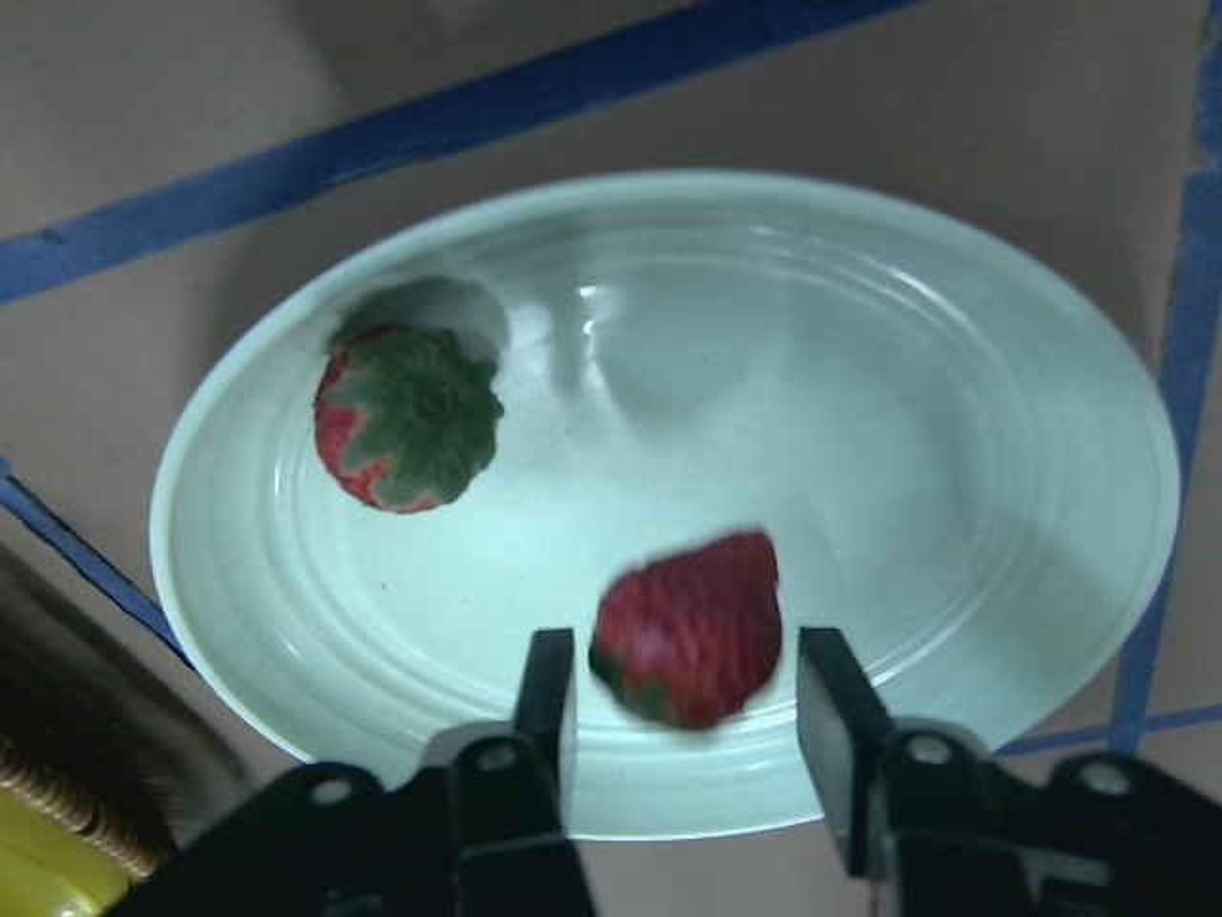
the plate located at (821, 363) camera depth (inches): 6.4
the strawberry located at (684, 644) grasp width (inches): 1.3
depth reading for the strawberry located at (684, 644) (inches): 5.7
